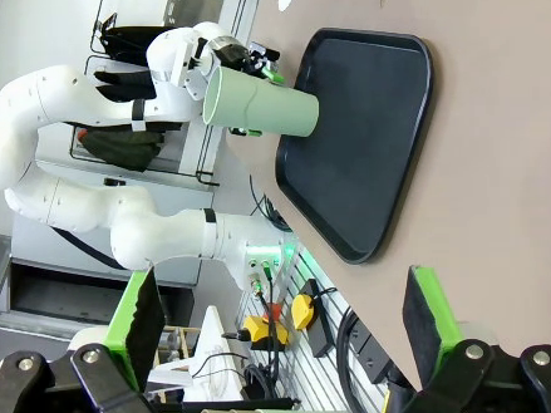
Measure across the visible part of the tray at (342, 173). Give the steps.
Actual span ≈ 26.5 cm
Opposite edges: (324, 237), (379, 32)
Span in the image = sqrt((379 - 324)^2 + (237 - 32)^2) = 212 px
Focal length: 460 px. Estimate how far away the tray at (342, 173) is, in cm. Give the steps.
Distance = focal length * actual span / span in the image = 460 * 26.5 / 212 = 57.5 cm
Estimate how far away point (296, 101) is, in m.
0.659
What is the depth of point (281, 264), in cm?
100.3
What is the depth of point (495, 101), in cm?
35.7
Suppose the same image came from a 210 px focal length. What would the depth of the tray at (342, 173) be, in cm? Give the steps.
Distance = focal length * actual span / span in the image = 210 * 26.5 / 212 = 26.2 cm
